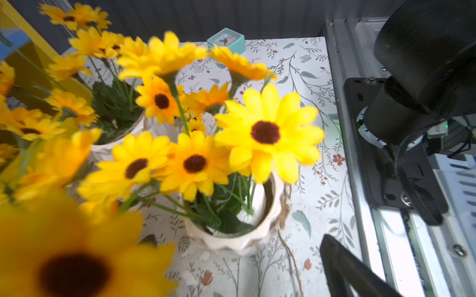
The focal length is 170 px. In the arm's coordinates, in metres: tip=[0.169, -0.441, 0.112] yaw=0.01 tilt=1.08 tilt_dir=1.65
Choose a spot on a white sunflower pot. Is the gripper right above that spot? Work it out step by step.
White sunflower pot: at (243, 244)
Spot straight below the gripper: (241, 246)
Offset right in the picture ~ 0.002 m
Offset up in the picture ~ 0.001 m
Picture right, in the arm's axes = (cos(yaw), sin(yaw)) = (cos(0.01), sin(0.01)) = (1.000, 0.010)
Picture up, in the arm's axes = (-sin(yaw), cos(yaw)) = (-0.010, 1.000)
Move = offset right * picture right + offset up * picture up = 0.002 * (1.000, 0.010) + 0.001 * (-0.010, 1.000) = (0.002, 0.001) m
Goal = tip + move = (0.169, -0.441) + (0.002, 0.001) = (0.171, -0.440) m
Length of the move = sqrt(0.002**2 + 0.001**2) = 0.002 m
Lined up (within 0.02 m)? 0.002 < 0.02, so yes
